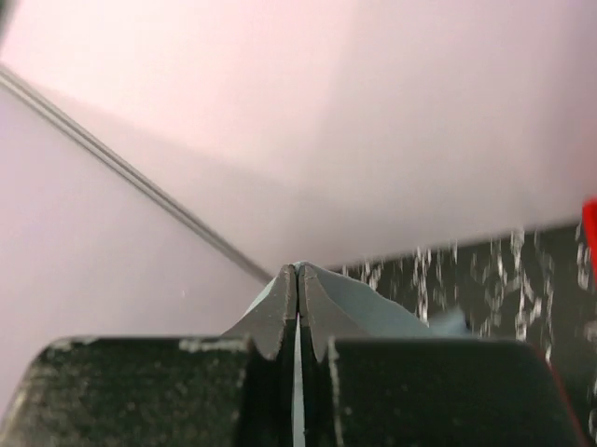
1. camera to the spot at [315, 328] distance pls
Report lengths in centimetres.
8.5 centimetres
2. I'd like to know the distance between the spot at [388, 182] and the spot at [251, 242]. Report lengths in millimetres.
496 millimetres
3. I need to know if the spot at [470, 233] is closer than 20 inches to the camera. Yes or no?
no
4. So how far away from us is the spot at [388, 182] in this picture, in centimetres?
76.6 centimetres
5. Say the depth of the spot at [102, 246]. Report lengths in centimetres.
89.9 centimetres
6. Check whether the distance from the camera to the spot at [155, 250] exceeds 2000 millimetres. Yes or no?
no
